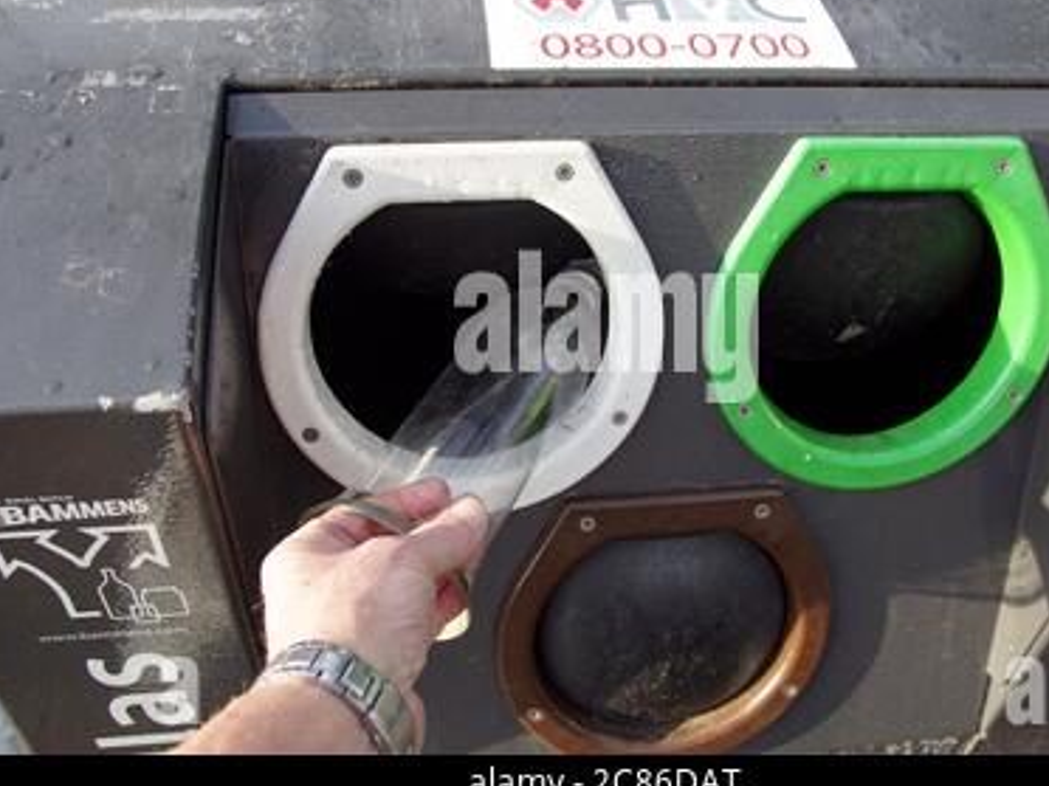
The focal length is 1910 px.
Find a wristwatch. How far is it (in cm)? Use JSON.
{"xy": [353, 691], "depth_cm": 95.5}
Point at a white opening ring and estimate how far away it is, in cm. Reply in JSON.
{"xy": [458, 184], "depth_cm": 108.9}
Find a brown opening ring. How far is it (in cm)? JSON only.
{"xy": [661, 522], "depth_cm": 122.4}
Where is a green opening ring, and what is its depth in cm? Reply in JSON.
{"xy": [991, 370], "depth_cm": 120.7}
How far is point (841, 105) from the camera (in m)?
1.13
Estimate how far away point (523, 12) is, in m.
1.15
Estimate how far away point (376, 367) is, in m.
1.28
